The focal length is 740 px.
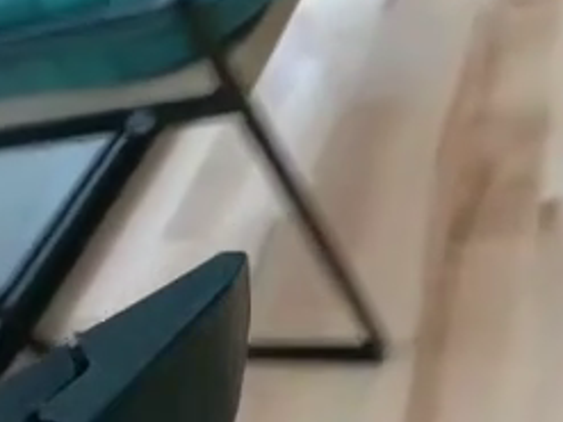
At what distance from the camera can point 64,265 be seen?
0.457 meters

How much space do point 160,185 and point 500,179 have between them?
22.3 centimetres

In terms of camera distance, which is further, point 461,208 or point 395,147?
point 395,147

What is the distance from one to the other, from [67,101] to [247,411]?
155 mm

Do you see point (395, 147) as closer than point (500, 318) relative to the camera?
No

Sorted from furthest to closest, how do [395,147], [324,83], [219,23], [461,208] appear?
[324,83], [395,147], [461,208], [219,23]

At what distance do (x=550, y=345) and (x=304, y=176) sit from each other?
0.607 ft

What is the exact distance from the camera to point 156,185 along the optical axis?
19.14 inches

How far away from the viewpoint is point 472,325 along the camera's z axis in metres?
0.310

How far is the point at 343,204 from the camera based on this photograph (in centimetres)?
39.8

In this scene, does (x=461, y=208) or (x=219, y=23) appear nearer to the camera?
(x=219, y=23)

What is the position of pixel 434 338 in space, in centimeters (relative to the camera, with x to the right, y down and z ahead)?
(6.6, 5.4, 31.4)

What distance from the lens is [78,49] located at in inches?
9.54

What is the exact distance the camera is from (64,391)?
69mm

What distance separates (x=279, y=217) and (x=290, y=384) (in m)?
0.109

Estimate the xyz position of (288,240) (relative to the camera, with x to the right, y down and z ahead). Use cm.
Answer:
(0.5, 1.5, 39.7)

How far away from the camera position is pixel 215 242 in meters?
0.422

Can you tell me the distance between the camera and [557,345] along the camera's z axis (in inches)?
11.26

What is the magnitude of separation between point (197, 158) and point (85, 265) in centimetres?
9.5

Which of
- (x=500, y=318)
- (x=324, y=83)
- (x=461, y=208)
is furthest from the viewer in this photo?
(x=324, y=83)

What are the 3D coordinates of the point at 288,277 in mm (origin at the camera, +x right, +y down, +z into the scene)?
(5, 33, 378)

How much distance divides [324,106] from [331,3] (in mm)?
134

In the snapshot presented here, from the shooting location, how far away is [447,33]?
0.470m
